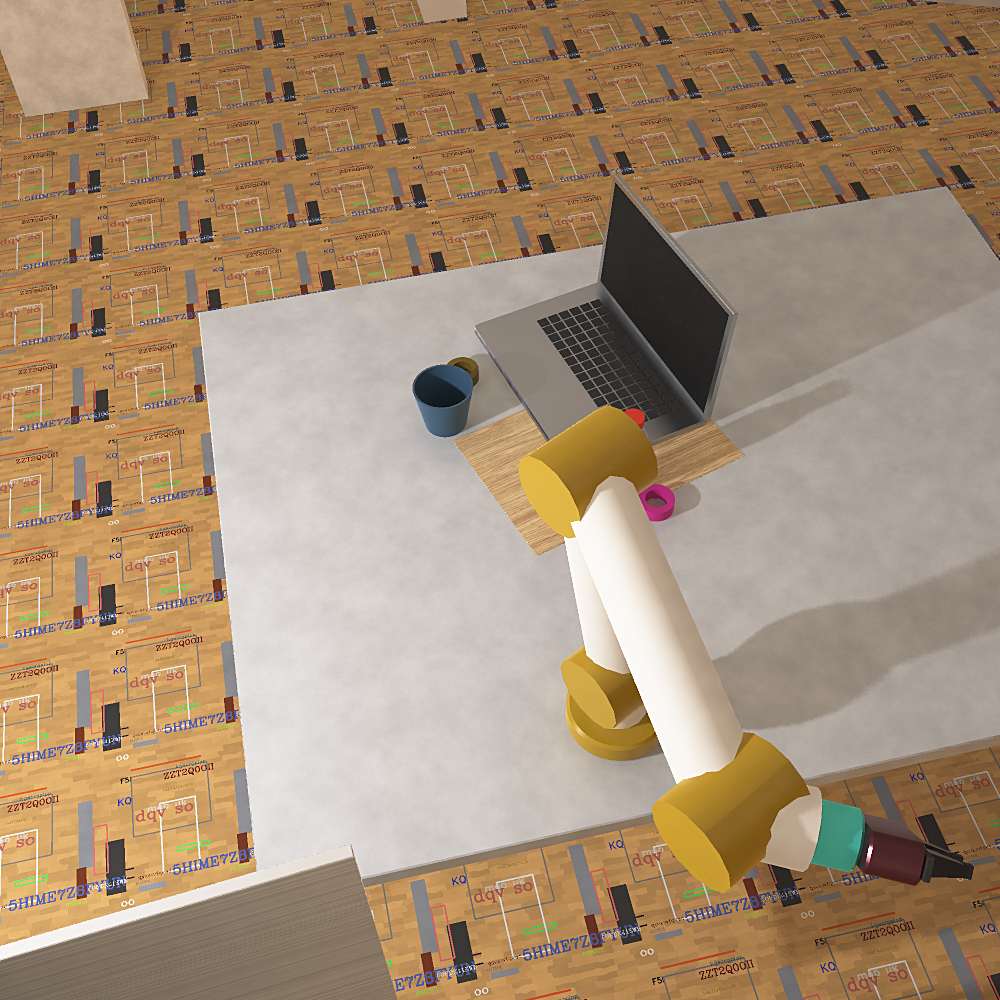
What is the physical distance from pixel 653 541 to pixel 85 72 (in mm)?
2781

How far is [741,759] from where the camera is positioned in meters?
1.093

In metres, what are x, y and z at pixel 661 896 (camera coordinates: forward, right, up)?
(2.053, 0.265, -0.651)

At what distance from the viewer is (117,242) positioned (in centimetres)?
310.6

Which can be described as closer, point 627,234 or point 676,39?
point 627,234

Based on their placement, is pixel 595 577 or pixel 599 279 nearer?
pixel 595 577

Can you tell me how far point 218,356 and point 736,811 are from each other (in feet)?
3.998

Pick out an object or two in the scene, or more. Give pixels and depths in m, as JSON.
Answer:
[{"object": "cup", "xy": [443, 393], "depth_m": 1.873}]

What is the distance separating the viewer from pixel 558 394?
1.885m

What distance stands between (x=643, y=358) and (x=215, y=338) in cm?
68.0

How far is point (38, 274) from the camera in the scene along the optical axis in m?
3.040

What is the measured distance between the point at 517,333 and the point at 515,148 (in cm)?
148.7

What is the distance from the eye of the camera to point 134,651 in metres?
2.371

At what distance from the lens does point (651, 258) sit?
72.76 inches

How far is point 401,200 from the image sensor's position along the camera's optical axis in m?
3.177

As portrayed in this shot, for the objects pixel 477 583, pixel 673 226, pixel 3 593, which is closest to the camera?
pixel 477 583

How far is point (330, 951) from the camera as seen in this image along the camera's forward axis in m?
1.408

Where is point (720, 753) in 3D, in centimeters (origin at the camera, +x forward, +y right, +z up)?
(109.7, 19.3, -22.2)
